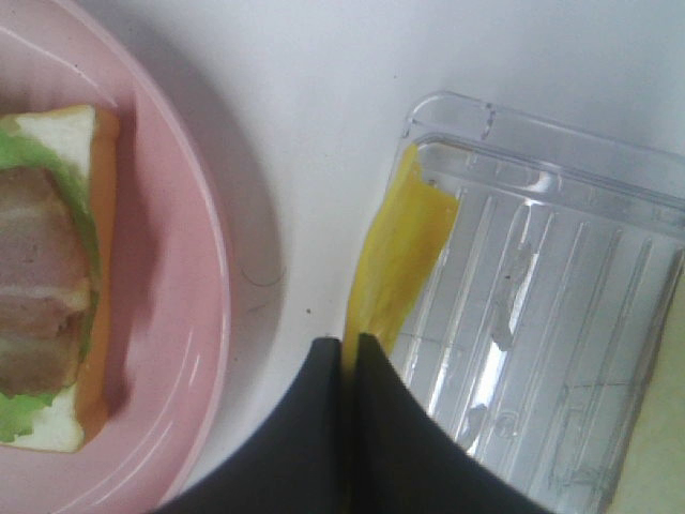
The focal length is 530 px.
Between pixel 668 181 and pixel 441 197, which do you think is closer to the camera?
pixel 668 181

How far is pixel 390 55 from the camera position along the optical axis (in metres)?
0.18

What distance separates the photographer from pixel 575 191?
0.18 meters

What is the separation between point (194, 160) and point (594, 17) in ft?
0.45

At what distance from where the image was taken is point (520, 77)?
0.18m

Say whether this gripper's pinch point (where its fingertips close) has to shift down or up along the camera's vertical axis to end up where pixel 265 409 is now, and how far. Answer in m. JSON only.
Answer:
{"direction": "down", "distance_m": 0.031}

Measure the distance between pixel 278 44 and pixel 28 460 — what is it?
0.17 meters

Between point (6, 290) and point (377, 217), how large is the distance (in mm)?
114

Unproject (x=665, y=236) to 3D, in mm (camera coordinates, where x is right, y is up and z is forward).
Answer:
(111, 0, 187)

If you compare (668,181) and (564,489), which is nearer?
(668,181)

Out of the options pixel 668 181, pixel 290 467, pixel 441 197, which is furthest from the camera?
pixel 441 197

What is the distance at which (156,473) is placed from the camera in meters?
0.18

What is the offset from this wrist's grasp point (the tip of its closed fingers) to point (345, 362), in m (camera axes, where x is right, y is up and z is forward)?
(0.000, 0.007, -0.015)

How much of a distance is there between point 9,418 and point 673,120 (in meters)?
0.23

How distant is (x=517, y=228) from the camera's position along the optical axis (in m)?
0.19

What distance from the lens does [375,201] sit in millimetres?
186

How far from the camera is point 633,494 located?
0.587 feet

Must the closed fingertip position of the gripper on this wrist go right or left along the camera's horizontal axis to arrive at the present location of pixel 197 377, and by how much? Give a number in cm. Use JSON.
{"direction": "left", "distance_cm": 4.9}

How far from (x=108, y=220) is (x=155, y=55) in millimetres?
58

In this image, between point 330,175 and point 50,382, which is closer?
point 50,382

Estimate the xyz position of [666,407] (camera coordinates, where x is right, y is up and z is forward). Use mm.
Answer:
(104, -55, 174)

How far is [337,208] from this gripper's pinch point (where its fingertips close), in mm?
78

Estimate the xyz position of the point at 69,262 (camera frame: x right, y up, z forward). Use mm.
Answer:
(-78, -7, 154)

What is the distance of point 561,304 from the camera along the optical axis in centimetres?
19.0

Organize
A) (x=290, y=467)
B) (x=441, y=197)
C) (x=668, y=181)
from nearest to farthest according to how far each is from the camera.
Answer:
(x=290, y=467) → (x=668, y=181) → (x=441, y=197)

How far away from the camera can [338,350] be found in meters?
0.11

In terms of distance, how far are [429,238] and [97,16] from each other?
132 millimetres
